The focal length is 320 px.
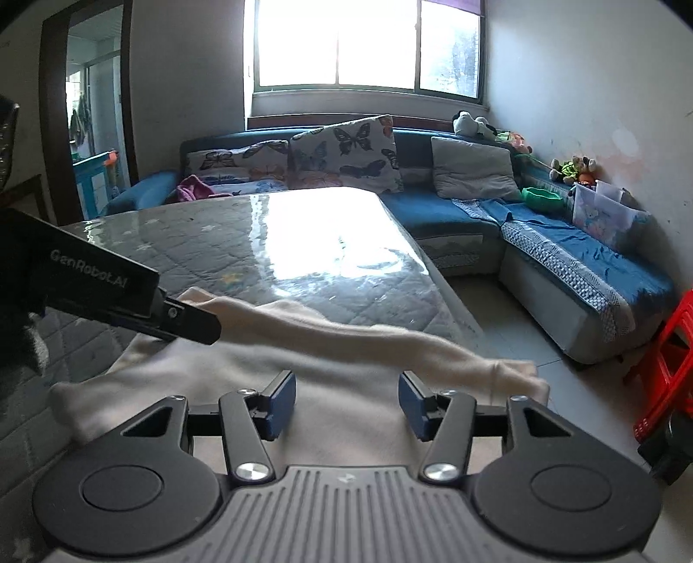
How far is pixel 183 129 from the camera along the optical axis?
1639 mm

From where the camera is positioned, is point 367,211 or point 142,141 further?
point 142,141

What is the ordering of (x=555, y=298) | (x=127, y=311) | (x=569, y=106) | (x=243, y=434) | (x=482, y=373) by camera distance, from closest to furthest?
(x=243, y=434), (x=127, y=311), (x=482, y=373), (x=555, y=298), (x=569, y=106)

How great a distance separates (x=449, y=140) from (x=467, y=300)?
1.083 m

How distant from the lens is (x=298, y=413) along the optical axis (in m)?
0.158

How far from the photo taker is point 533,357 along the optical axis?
1141 millimetres

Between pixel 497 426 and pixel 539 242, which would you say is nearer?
pixel 497 426

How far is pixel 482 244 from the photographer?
1492 millimetres

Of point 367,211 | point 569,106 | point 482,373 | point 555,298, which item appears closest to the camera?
point 482,373

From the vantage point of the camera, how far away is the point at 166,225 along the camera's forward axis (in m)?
0.435

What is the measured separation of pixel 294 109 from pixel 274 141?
0.832 metres

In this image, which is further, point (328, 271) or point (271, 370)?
point (328, 271)

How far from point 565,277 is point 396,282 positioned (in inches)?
45.21

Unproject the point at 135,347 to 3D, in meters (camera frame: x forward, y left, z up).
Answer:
(0.196, 0.156, -0.035)

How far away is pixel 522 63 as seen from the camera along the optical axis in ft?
5.772

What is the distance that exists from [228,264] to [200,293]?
7.6 cm

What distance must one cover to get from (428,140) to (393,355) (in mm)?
2030

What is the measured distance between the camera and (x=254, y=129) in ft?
5.890

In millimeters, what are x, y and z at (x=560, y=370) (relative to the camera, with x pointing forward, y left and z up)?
(1078, -872, -287)

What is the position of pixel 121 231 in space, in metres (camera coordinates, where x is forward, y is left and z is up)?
(0.429, 0.379, 0.114)

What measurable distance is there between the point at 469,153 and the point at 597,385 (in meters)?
1.567

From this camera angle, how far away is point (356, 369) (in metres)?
0.186

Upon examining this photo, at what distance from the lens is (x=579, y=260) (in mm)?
1104
